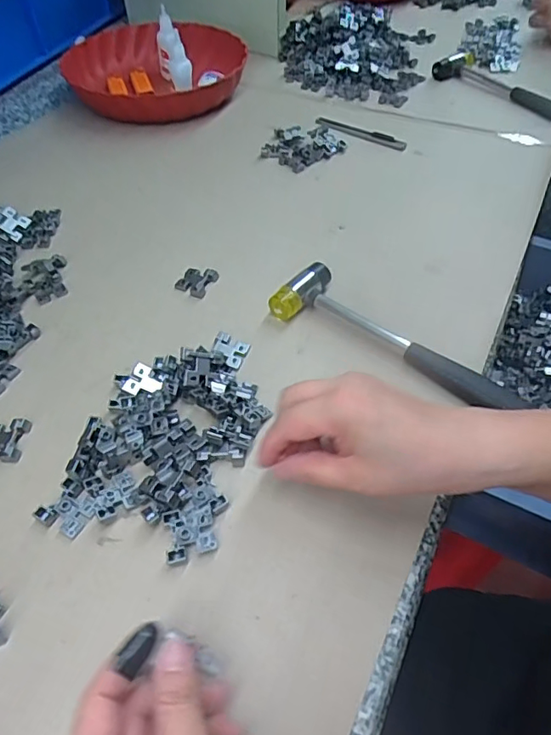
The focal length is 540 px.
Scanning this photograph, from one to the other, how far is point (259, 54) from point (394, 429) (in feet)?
2.617

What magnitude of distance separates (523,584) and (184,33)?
873 mm

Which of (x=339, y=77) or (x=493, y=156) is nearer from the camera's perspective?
(x=493, y=156)

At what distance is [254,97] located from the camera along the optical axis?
0.766m

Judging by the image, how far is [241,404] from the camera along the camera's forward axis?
38.5 centimetres

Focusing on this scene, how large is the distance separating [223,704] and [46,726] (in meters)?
0.096

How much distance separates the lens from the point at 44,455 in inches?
14.75

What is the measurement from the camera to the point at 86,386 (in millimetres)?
420

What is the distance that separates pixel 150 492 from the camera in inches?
13.58

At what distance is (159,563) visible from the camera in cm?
32.5

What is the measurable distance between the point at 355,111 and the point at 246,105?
0.152 m

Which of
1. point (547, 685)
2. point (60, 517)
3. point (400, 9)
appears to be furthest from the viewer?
point (400, 9)

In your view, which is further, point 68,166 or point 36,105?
point 36,105

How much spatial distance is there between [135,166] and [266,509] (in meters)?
0.478

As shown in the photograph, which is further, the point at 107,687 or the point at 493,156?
the point at 493,156

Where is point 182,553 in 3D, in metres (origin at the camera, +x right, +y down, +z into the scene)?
(-0.056, 0.113, 0.325)

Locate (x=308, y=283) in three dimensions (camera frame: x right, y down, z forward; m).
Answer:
(0.028, -0.071, 0.457)

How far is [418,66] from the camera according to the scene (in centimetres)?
79.0

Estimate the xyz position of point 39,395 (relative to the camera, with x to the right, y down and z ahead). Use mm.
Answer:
(-182, 22, 414)

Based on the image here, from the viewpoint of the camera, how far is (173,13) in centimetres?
91.0

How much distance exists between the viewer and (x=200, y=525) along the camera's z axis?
0.334 m

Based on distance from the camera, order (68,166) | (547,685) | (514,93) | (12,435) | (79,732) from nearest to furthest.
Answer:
(79,732)
(547,685)
(12,435)
(68,166)
(514,93)

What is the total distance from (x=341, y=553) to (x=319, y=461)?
0.064 metres
